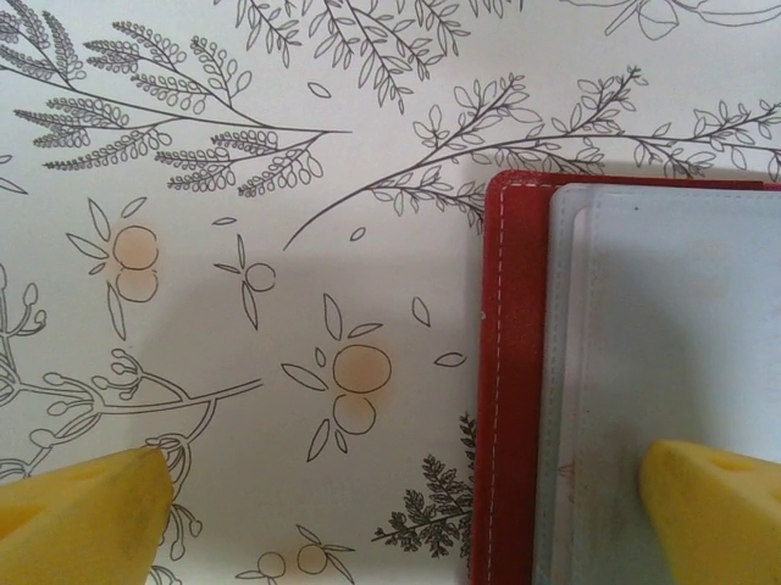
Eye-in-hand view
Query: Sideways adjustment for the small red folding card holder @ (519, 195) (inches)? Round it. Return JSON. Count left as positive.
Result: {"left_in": -1}
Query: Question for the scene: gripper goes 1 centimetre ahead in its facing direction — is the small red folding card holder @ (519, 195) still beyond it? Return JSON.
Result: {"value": true}
